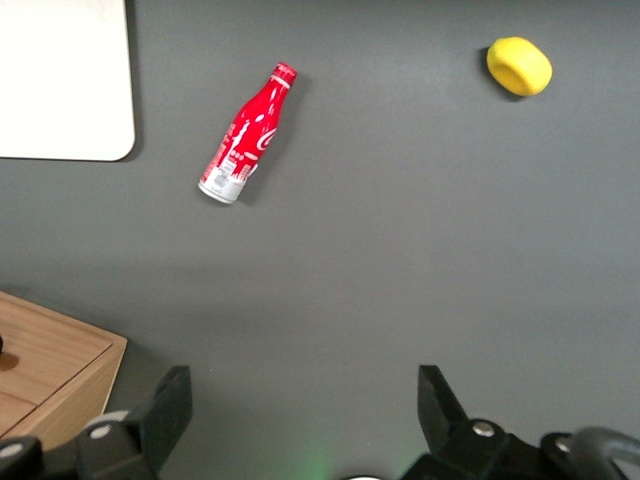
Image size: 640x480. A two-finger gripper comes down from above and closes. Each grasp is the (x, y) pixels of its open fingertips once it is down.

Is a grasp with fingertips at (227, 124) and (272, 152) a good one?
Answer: Yes

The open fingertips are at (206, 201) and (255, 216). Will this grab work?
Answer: No

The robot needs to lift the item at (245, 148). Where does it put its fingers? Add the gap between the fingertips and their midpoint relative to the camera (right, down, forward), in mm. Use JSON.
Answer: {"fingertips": [[228, 118], [276, 149]], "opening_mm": 72, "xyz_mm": [-94, -139, 501]}

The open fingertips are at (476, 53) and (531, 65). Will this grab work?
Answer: No

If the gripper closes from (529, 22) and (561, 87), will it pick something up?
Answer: No

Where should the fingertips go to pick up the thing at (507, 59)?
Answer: [[496, 37], [530, 100]]

